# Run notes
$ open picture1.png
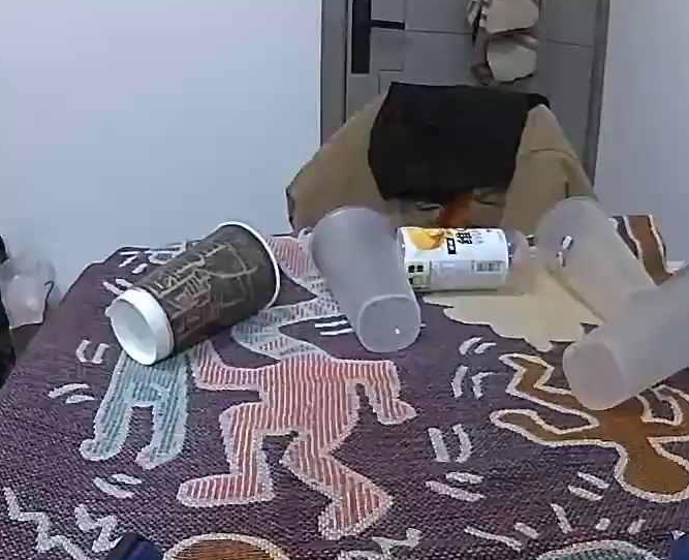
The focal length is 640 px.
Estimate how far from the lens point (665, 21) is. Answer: Roughly 150.3 cm from the viewpoint.
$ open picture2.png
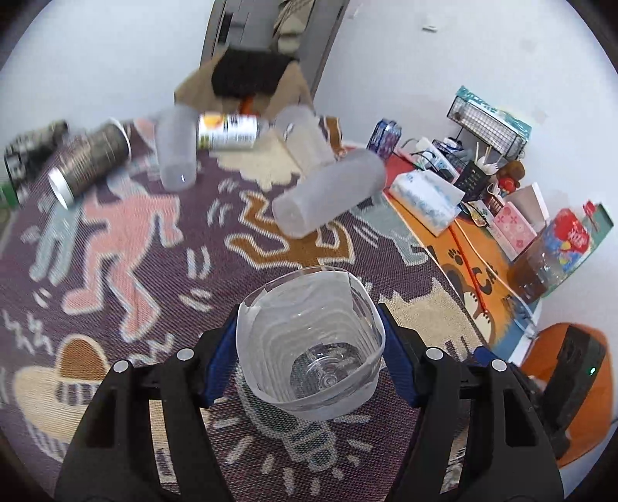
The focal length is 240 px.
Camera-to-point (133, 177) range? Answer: Around 28.7 cm.
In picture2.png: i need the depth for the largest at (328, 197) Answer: I'd say 29.5 cm.
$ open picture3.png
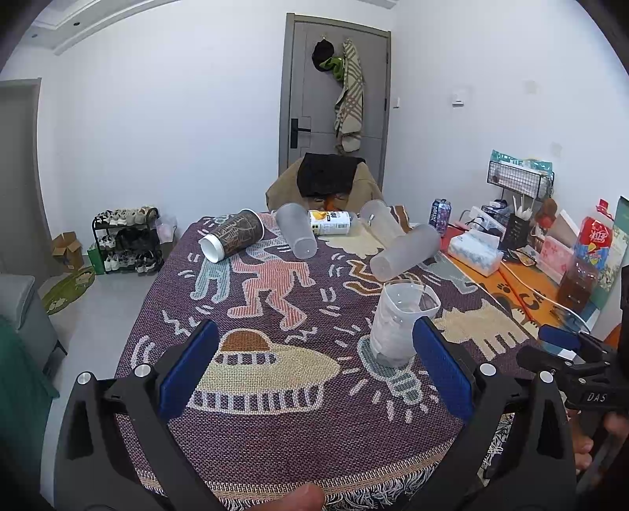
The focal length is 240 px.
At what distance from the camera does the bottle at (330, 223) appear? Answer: The depth is 62.3 cm.
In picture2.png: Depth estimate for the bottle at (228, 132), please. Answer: Close to 36.2 cm.
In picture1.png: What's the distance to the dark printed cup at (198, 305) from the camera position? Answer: Roughly 50.7 cm from the viewpoint.
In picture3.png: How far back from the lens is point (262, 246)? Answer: Around 57.9 cm.
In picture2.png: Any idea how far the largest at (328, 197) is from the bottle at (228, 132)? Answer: 22.5 cm or so.
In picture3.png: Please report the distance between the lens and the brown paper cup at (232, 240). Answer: I'd estimate 49.7 cm.
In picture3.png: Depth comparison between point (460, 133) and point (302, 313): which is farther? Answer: Probably point (460, 133).
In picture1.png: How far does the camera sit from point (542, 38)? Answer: 182.1 cm or so.
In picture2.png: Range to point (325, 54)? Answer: That's 133.4 cm.
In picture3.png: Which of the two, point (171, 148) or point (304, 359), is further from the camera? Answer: Looks like point (171, 148).
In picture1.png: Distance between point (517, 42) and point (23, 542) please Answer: Around 176.5 cm, point to point.
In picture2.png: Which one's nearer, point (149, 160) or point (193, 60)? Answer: Point (149, 160) is nearer the lens.
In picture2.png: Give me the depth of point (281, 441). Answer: Estimated at 14.7 cm.
